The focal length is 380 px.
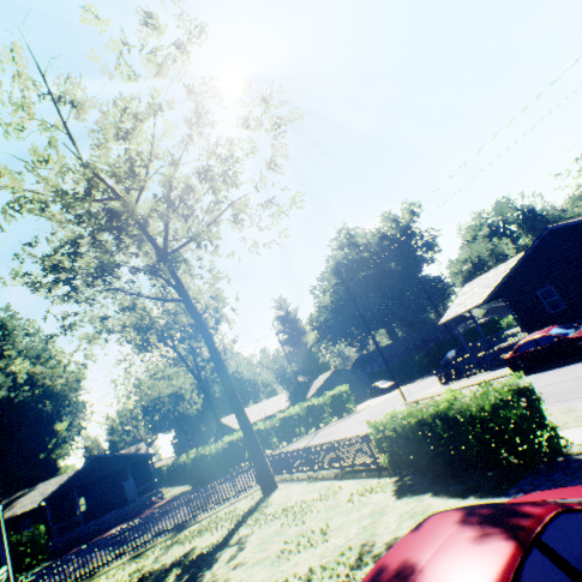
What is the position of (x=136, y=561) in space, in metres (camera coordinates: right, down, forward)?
(-6.60, 11.41, 16.01)

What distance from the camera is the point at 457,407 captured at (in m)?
9.77

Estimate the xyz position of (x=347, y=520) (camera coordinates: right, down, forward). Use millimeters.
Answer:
(1458, 6106, 10481)

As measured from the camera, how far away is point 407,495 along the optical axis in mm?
10470

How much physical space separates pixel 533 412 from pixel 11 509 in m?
48.9

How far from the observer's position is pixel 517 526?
11.1 ft

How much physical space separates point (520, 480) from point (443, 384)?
23665 mm

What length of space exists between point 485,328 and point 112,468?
5392 cm

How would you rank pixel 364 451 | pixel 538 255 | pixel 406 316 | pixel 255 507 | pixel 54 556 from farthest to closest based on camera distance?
1. pixel 406 316
2. pixel 54 556
3. pixel 538 255
4. pixel 255 507
5. pixel 364 451

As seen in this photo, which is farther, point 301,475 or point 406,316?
point 406,316

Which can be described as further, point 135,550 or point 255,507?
point 135,550

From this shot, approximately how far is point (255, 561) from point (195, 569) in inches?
111

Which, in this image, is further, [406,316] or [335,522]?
[406,316]

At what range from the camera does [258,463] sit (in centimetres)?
1924

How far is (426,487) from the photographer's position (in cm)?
1040

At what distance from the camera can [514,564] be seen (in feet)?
9.72

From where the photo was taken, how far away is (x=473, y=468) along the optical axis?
9.96 metres

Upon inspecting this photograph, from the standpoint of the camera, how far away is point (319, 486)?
51.2ft

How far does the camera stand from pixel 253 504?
1758 centimetres

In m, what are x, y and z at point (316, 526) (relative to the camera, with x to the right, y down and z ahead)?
(0.67, 6.64, 11.05)

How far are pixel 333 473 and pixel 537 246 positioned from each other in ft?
64.6

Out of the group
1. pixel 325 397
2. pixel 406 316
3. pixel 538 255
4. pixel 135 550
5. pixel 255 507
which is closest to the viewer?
pixel 255 507

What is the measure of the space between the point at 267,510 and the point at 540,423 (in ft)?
35.7
